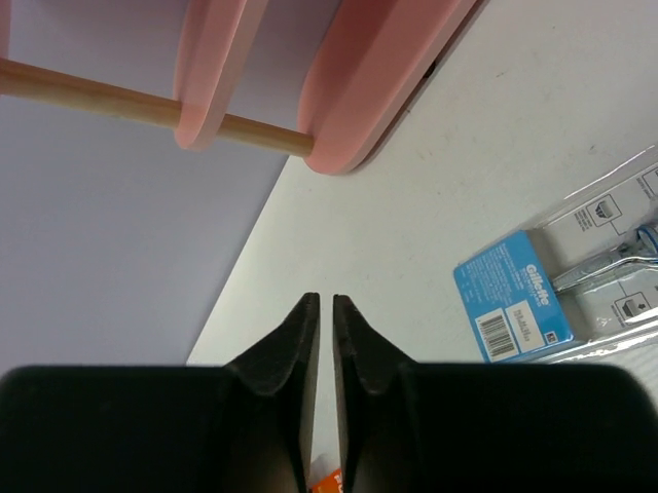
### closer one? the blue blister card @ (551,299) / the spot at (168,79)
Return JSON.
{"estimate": "blue blister card @ (551,299)"}

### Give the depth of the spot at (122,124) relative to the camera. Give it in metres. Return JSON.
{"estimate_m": 0.515}

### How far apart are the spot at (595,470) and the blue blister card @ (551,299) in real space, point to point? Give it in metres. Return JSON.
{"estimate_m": 0.262}

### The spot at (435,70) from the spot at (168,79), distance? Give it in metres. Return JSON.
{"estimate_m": 0.320}

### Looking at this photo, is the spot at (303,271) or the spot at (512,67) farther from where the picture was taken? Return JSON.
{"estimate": "spot at (303,271)"}

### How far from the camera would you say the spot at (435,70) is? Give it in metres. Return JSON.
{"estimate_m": 0.383}

